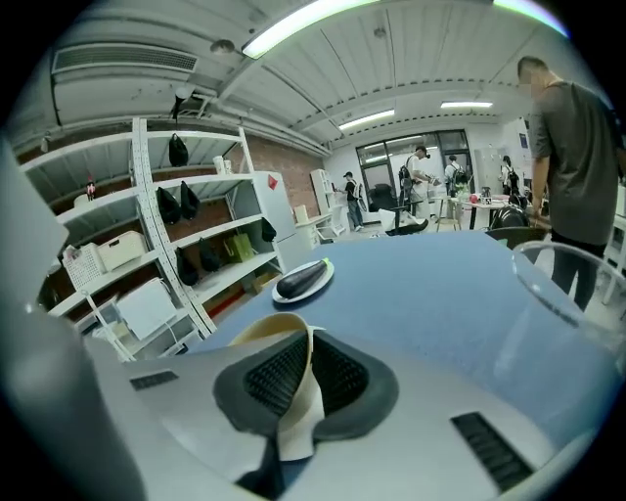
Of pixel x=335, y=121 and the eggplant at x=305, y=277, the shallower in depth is the eggplant at x=305, y=277.
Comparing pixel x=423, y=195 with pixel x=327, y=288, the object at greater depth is pixel x=423, y=195.
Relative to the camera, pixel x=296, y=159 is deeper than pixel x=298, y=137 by 1.8 feet.
